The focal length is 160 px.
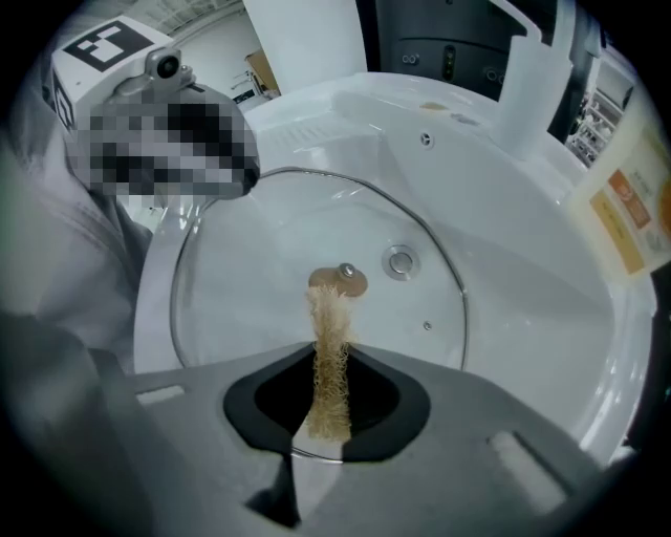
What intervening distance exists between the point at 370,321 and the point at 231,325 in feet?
0.664

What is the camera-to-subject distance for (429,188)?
199 millimetres

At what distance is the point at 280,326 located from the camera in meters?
0.210

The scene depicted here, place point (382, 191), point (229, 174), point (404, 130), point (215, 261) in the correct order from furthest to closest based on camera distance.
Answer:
1. point (382, 191)
2. point (215, 261)
3. point (404, 130)
4. point (229, 174)

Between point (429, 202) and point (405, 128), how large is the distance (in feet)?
0.396

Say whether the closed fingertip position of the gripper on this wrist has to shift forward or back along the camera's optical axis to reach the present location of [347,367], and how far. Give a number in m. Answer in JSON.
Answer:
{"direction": "back", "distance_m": 0.019}

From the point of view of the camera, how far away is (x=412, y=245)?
0.239 metres

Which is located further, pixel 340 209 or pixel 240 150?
pixel 340 209

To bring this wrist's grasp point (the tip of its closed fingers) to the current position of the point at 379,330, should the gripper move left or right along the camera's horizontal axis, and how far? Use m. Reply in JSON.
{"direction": "right", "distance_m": 0.070}

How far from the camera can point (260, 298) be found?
0.732 ft

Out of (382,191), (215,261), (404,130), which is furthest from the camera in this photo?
(382,191)

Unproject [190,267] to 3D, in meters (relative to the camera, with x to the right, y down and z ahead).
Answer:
(-0.258, 0.006, 0.231)

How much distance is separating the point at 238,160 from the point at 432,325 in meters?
0.266

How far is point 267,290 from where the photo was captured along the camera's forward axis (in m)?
0.229

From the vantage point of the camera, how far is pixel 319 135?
235 mm

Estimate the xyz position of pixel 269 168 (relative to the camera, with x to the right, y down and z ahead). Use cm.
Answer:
(-10.0, -15.5, 22.1)

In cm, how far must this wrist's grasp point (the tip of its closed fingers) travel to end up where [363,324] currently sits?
11.4

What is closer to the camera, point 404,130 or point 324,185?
point 404,130

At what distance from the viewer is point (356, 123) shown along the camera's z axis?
25.5cm

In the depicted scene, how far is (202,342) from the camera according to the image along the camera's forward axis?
0.188 m

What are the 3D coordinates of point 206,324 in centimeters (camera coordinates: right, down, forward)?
(-19.6, 9.3, 19.9)

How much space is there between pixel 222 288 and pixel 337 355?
22.3cm

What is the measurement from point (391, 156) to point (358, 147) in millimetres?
61

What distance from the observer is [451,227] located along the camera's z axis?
18.9 centimetres

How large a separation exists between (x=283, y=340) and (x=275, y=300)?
0.059 meters

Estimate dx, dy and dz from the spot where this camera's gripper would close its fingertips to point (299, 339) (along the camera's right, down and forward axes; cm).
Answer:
(-3.8, 4.9, 9.7)
